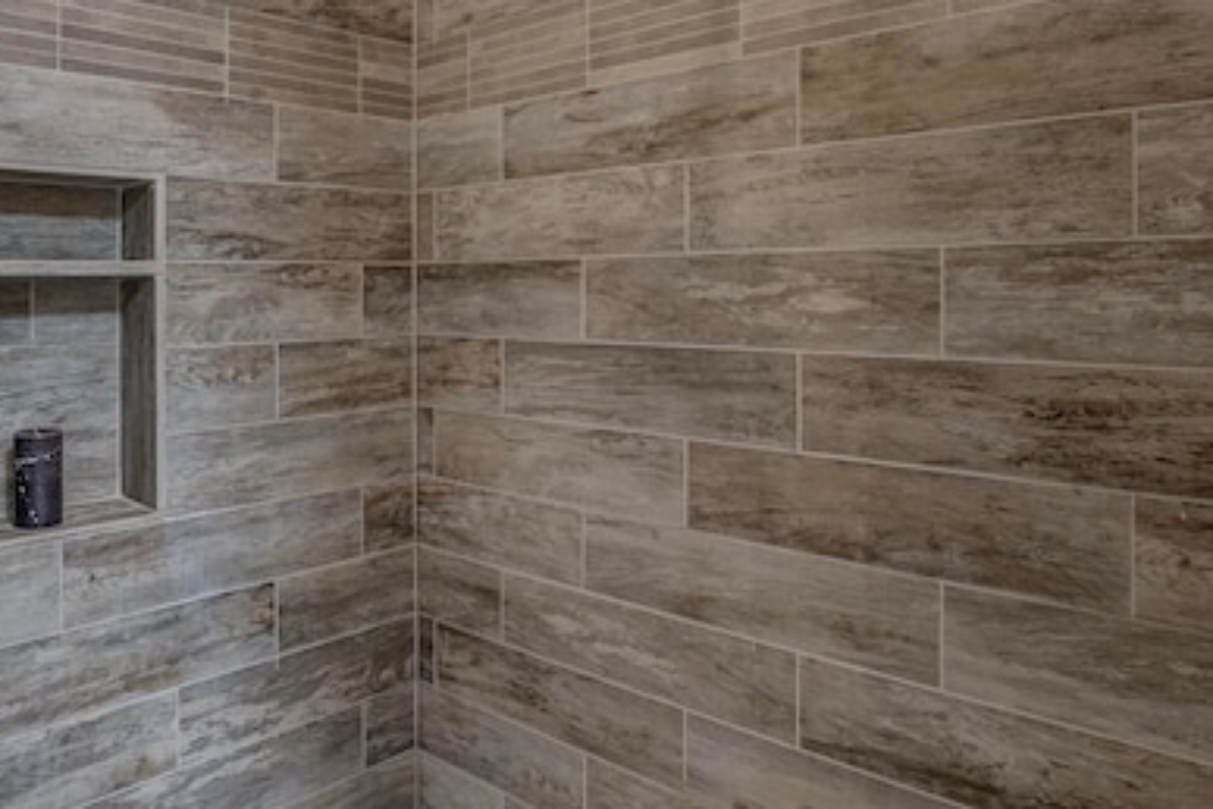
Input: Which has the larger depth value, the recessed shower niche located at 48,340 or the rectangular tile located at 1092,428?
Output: recessed shower niche
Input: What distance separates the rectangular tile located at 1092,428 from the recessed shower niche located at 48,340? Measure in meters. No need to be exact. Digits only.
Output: 1.22
